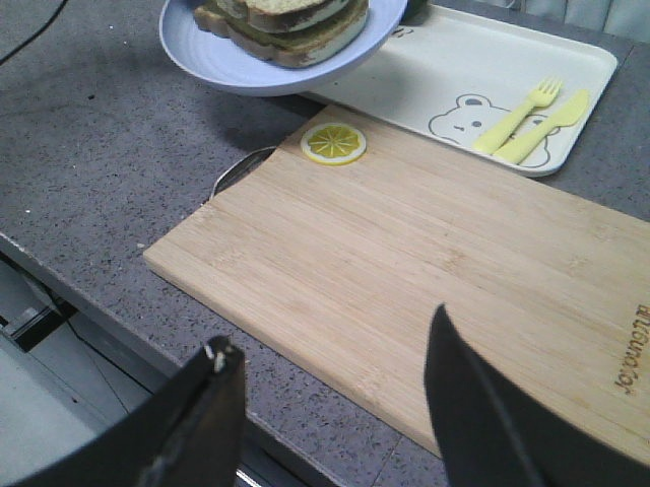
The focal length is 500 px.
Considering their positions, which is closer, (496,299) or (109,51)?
(496,299)

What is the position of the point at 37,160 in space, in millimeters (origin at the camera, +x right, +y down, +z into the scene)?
(-257, -64, 456)

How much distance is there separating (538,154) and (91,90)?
45.6 centimetres

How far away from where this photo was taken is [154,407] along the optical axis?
8.2cm

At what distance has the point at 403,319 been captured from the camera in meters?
0.319

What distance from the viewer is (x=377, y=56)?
0.588 metres

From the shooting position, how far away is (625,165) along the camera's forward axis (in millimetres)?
453

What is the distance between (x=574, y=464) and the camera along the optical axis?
6.4 cm

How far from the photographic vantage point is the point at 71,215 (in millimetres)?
407

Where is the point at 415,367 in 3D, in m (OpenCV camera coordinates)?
(0.055, 0.080, 0.296)

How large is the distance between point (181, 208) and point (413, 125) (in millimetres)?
236

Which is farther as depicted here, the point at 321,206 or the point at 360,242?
the point at 321,206

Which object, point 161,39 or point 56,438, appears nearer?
point 161,39

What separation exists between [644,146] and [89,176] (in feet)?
1.664

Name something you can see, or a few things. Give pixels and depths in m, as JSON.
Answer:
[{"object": "plate", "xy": [203, 51], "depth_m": 0.465}, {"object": "cutting board", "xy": [427, 254], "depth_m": 0.357}]

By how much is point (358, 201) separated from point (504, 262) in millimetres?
118

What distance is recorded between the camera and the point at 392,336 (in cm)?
31.1

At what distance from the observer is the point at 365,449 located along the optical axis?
0.917 feet
